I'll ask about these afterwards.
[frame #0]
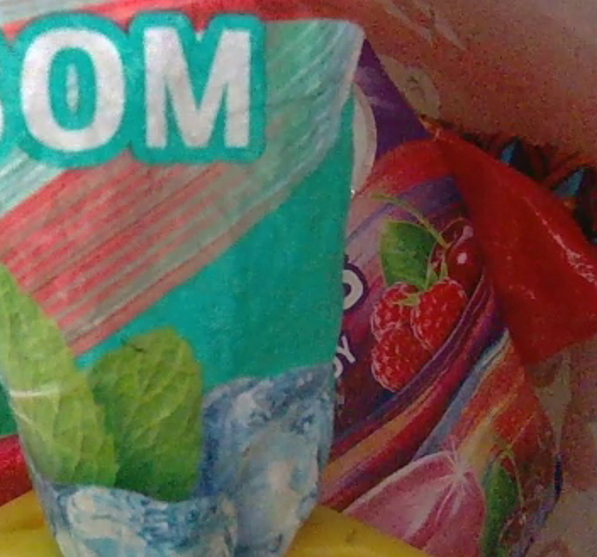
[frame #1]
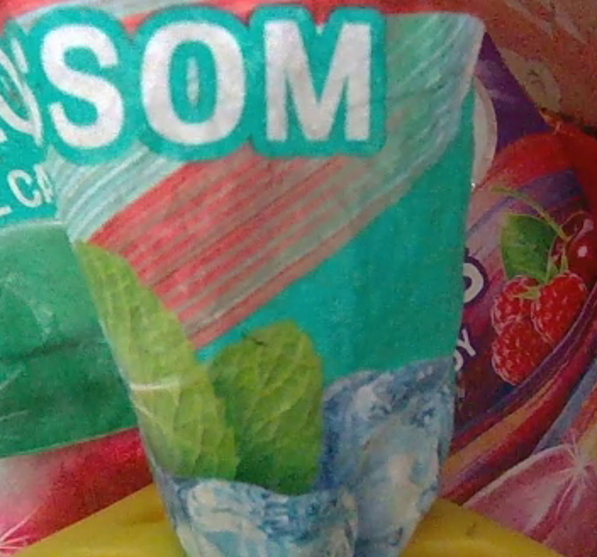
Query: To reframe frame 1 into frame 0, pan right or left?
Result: right
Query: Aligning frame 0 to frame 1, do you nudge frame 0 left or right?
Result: right
